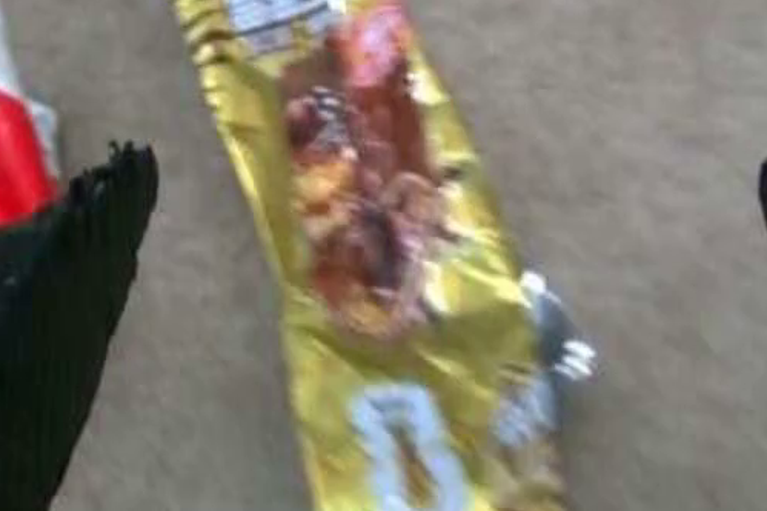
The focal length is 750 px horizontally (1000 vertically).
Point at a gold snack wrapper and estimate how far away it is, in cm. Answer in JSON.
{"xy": [418, 385], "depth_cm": 17.1}
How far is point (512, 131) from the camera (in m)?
0.233
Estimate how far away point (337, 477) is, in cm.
15.9
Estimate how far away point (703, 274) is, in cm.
21.1
